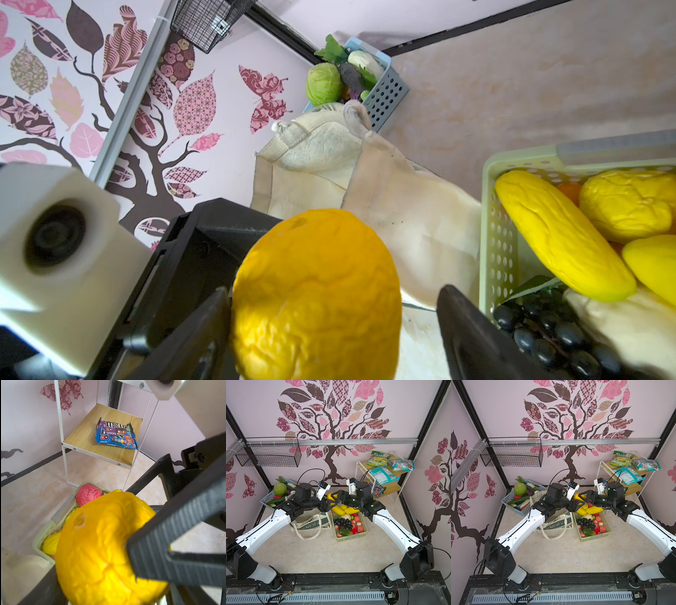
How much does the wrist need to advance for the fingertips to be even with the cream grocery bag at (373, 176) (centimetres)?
Around 11.9 cm forward.
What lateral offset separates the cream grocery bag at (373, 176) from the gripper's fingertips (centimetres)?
Looks like 3.5 cm to the right.
